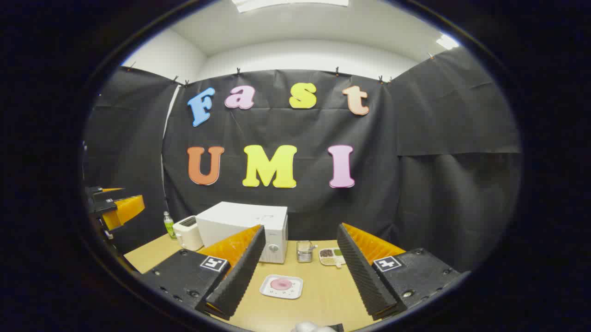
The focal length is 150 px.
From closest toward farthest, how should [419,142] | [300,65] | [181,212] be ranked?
[419,142] < [181,212] < [300,65]

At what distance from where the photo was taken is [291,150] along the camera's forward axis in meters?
0.922

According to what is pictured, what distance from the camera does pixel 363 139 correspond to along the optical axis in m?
0.881

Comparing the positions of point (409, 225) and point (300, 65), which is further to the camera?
point (300, 65)

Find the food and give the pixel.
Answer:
(280, 283)

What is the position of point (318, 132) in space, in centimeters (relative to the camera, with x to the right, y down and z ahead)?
(13.6, -27.0, 91.0)

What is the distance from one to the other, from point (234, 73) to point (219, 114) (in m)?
0.441

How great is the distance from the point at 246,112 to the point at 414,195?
1269mm

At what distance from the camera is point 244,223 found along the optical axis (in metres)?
0.547

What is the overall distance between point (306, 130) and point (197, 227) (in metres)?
0.898

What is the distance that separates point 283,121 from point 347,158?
19.55 inches

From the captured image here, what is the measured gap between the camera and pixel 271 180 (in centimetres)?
92.2

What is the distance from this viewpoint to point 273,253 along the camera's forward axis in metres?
0.544

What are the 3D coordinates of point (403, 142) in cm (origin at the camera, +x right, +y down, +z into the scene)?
(73.5, -21.6, 81.3)

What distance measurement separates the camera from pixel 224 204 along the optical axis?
0.756m

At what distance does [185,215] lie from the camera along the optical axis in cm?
80.9

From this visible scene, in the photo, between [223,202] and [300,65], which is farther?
[300,65]

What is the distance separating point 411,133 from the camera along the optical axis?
2.393ft
